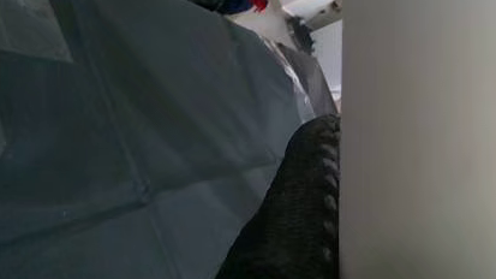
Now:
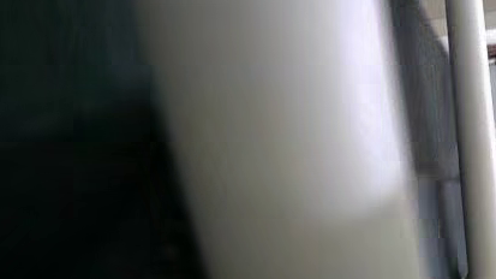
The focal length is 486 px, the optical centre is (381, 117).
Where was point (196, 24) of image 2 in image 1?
out of view
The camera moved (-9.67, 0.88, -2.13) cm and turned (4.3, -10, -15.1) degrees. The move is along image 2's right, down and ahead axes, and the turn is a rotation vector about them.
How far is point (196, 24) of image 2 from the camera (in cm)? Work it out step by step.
Match in image 1: out of view, so can't triangulate
Estimated depth ≈ 8.2 cm
